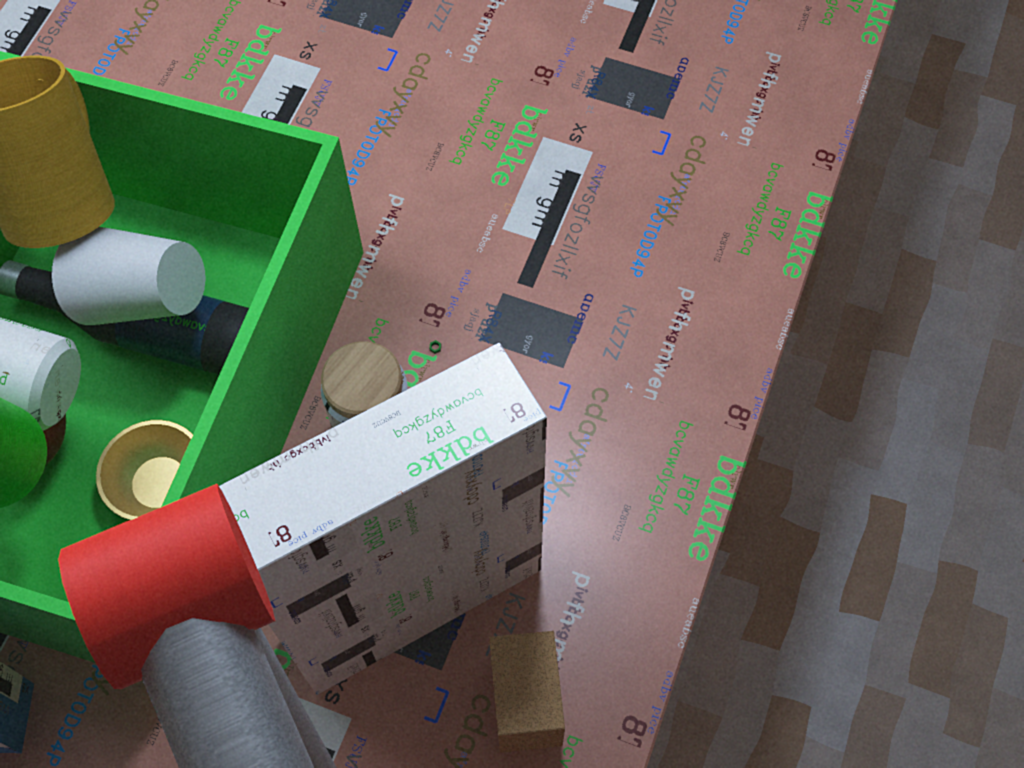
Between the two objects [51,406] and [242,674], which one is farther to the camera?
[51,406]

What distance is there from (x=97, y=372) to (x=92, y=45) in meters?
0.351

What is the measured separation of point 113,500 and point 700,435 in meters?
0.471

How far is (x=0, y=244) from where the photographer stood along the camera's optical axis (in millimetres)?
1120

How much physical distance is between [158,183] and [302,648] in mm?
464

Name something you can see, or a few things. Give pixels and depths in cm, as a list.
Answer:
- box (398, 517): 76.3 cm
- bowl (141, 466): 105.7 cm

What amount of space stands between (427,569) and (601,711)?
20.2 cm

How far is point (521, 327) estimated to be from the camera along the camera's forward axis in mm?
1116

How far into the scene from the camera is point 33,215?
96.0 centimetres

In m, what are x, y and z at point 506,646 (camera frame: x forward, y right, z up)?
(0.928, -0.004, -0.186)

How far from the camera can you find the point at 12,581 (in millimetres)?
1022

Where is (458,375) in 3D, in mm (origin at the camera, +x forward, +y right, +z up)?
(766, -31, 5)

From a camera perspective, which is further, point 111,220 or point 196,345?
point 111,220

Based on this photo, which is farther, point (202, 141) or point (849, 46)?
point (849, 46)

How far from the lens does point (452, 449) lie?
74.7 cm

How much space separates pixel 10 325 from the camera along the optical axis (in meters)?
0.961

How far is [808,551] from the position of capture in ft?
5.501

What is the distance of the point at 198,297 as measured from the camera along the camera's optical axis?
39.58 inches
